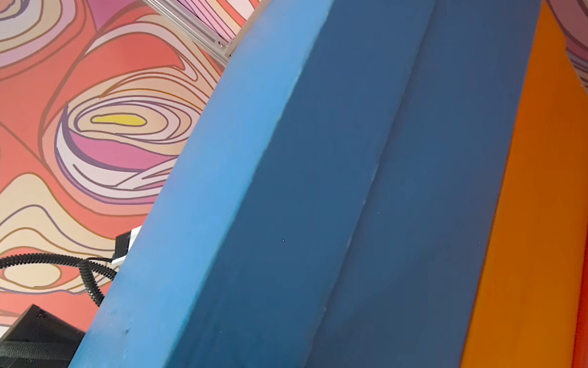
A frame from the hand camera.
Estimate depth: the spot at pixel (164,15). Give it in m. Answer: Depth: 0.786 metres.
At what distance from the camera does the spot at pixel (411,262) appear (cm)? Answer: That's 11.9 centimetres.
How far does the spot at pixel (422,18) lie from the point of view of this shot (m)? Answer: I'd estimate 0.132 metres.
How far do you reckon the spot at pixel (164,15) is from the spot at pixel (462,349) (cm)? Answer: About 86.0 centimetres.
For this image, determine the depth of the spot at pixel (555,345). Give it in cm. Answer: It's 17.6 centimetres away.
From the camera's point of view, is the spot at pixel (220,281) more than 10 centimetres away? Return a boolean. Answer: False
